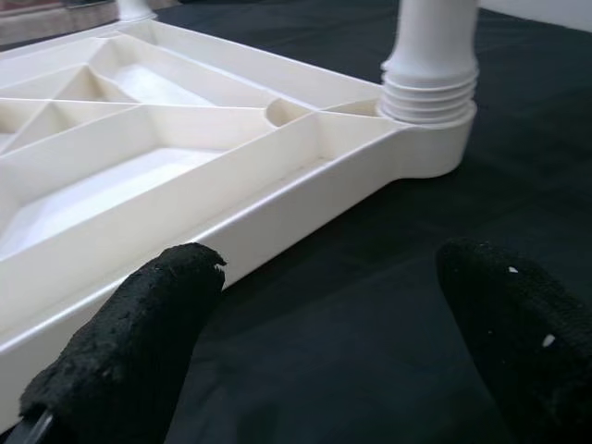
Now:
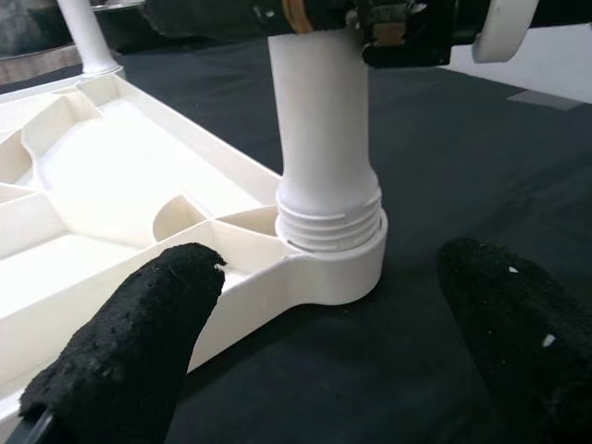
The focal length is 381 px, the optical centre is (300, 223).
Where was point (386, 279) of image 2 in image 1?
[465, 159]
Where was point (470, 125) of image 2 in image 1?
[506, 51]
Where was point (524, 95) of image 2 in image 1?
[550, 26]
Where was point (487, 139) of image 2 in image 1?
[525, 60]
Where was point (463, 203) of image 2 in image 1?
[516, 106]
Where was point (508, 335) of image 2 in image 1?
on the gripper
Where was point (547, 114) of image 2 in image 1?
[576, 38]
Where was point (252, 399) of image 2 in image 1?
[379, 239]
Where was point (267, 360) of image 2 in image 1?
[382, 215]
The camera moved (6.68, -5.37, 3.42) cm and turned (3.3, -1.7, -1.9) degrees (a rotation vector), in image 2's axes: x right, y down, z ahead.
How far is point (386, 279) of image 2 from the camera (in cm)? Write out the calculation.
In image 1: (465, 159)
Lens distortion: small
Without the rotation = (465, 159) rotated by (-3.3, 1.7, 1.9) degrees = (479, 186)
Shift in x = 479 - 386 = 93 px
Pixels from centre = 479 - 300 = 179 px
Depth = (focal length * move right - pixels from centre * move ahead) / shift = (381 * 6.68 - 179 * 3.42) / 93 = (2545.08 - 612.18) / 93 = 1932.9 / 93 = 20.8 cm
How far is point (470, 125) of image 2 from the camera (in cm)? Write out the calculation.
In image 1: (506, 51)
Lens distortion: small
Without the rotation = (506, 51) rotated by (-3.3, 1.7, 1.9) degrees = (521, 81)
Shift in x = 521 - 470 = 51 px
Pixels from centre = 521 - 300 = 221 px
Depth = (focal length * move right - pixels from centre * move ahead) / shift = (381 * 6.68 - 221 * 3.42) / 51 = (2545.08 - 755.82) / 51 = 1789.26 / 51 = 35.1 cm
